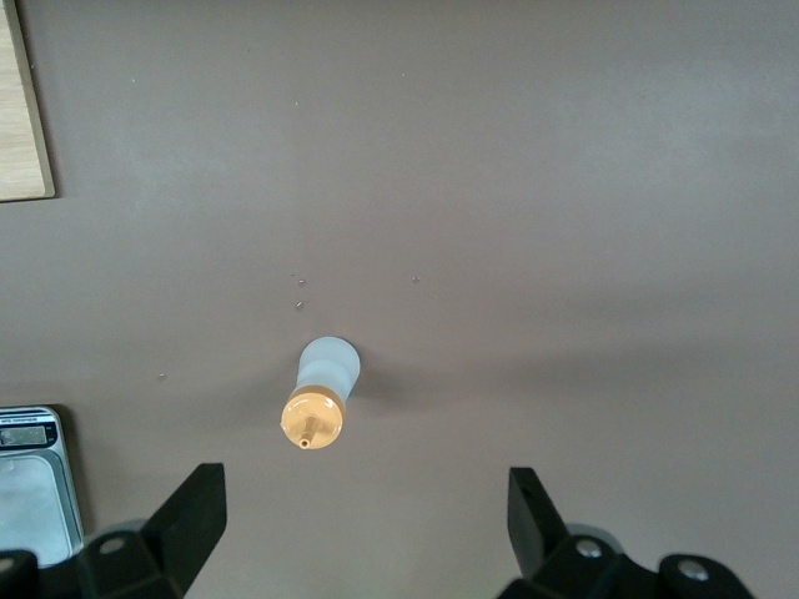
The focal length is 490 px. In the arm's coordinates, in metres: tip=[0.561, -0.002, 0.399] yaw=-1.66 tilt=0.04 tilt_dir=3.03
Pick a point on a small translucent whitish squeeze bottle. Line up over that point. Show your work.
Small translucent whitish squeeze bottle: pixel (312, 421)
Going straight down, the gripper lands at: (390, 299)
Error right in the image ~ -0.063 m
Error up in the image ~ -0.078 m
Image right, in the arm's axes = (cos(yaw), sin(yaw)) = (cos(-1.66), sin(-1.66)) = (-0.089, -0.996)
Image up, in the arm's axes = (-sin(yaw), cos(yaw)) = (0.996, -0.089)
Move = error right * image right + error up * image up = -0.063 * (-0.089, -0.996) + (-0.078) * (0.996, -0.089) = (-0.072, 0.070) m
Goal = tip + move = (0.561, -0.002) + (-0.072, 0.070) = (0.489, 0.068) m
Length of the move = sqrt((-0.072)**2 + 0.070**2) = 0.100 m
Lined up before the move (within 0.02 m)? 0.100 >= 0.02, so no
